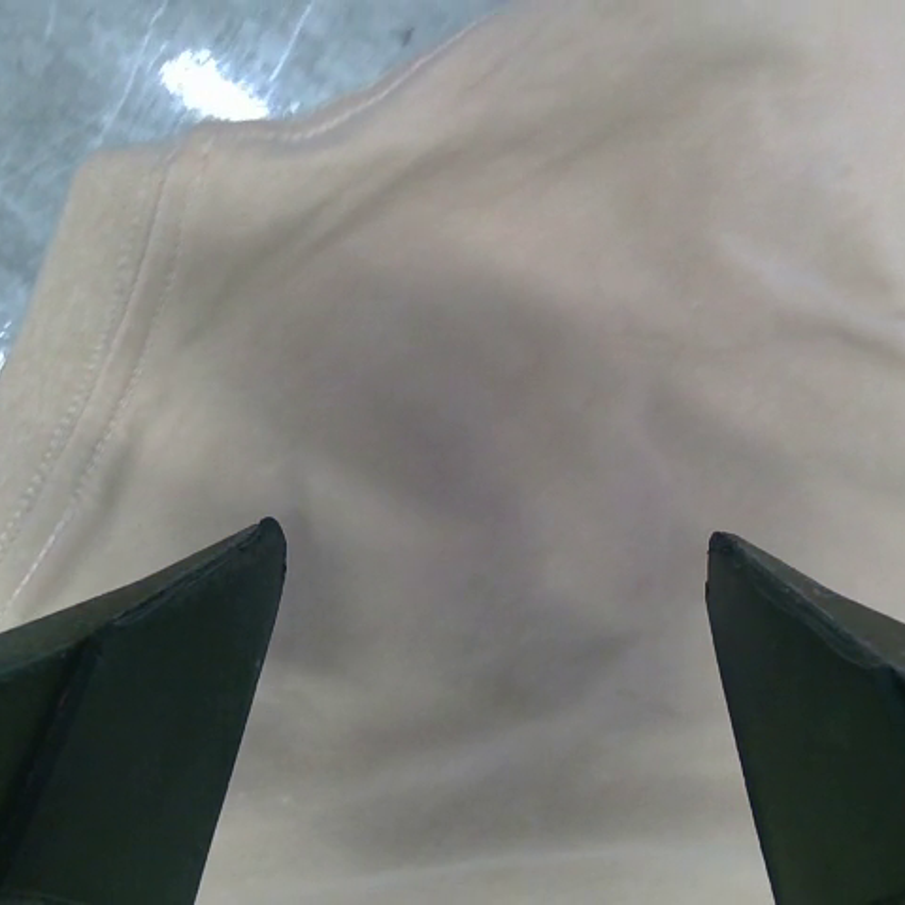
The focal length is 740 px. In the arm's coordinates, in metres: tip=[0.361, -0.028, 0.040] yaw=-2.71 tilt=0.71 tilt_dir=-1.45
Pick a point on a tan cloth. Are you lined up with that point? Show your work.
Tan cloth: pixel (640, 278)
Where the gripper would land if lowered straight down: (466, 504)
Offset right in the picture ≈ 0.041 m
Offset up in the picture ≈ 0.054 m
Picture right, in the arm's axes = (cos(yaw), sin(yaw)) = (cos(-2.71), sin(-2.71)) = (-0.908, -0.418)
Picture up, in the arm's axes = (-sin(yaw), cos(yaw)) = (0.418, -0.908)
Move = offset right × picture right + offset up × picture up = 0.041 × (-0.908, -0.418) + 0.054 × (0.418, -0.908) = (-0.015, -0.066) m
Goal = tip + move = (0.361, -0.028) + (-0.015, -0.066) = (0.346, -0.094) m
Length of the move = √((-0.015)² + (-0.066)²) = 0.068 m
Lined up (within 0.02 m)? 0.068 ≥ 0.02, so no
